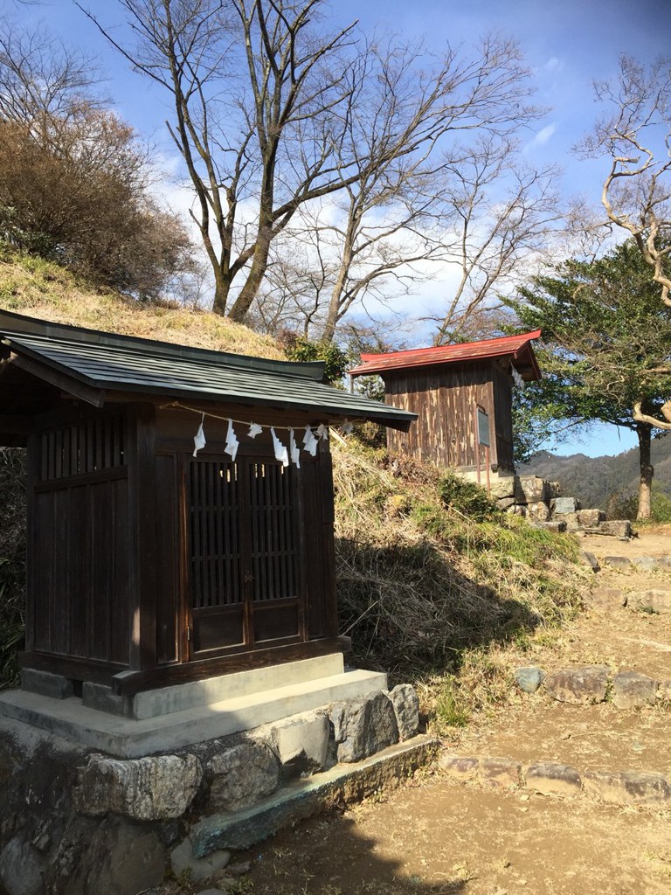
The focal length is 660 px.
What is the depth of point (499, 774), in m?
5.89
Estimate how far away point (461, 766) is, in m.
6.16
